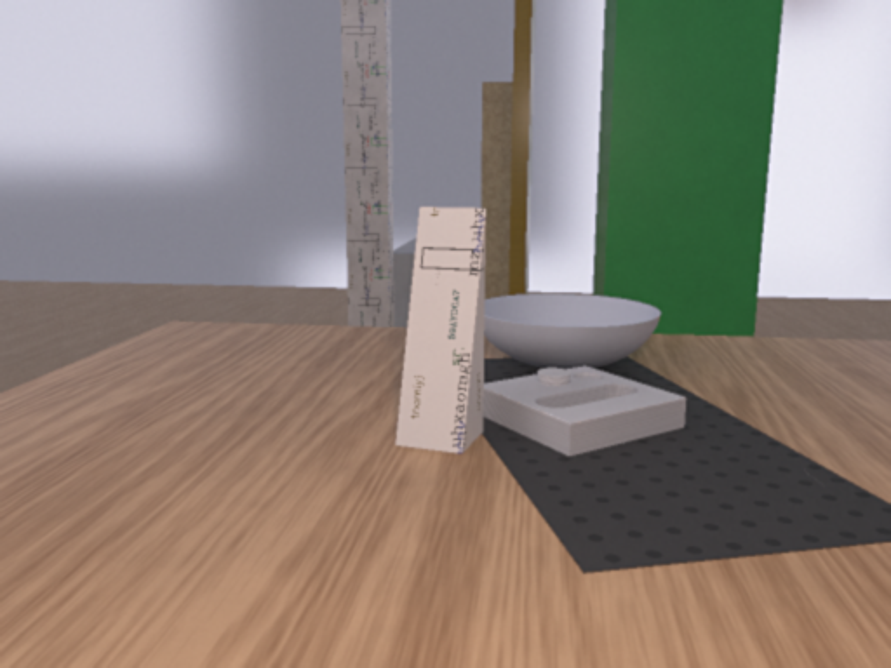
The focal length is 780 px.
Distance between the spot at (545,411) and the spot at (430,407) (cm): 8.2
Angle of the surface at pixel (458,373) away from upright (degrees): 17
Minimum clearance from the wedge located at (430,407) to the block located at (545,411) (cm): 2.1
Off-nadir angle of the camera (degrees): 78
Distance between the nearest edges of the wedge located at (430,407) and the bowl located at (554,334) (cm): 14.6
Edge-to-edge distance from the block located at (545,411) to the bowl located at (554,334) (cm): 3.1
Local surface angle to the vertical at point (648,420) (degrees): 0
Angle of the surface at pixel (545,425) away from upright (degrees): 1
